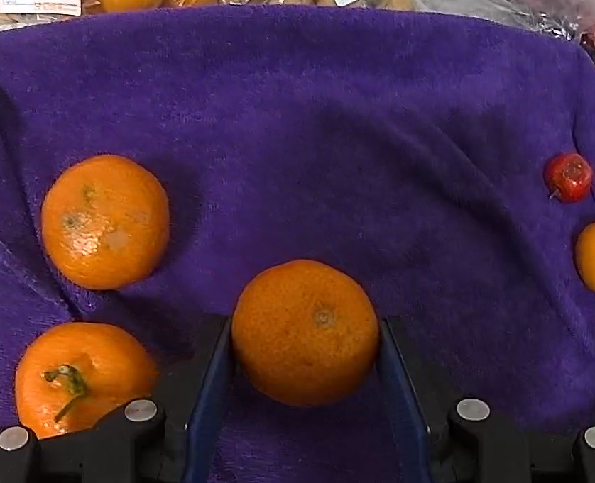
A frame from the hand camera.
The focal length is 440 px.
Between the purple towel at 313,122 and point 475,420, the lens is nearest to point 475,420.
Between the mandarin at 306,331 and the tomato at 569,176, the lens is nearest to the mandarin.
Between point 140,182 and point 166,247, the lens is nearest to point 140,182.
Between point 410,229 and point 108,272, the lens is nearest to point 108,272.
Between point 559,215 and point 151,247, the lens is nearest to point 151,247.
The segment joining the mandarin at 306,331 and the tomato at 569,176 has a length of 15.5 centimeters.
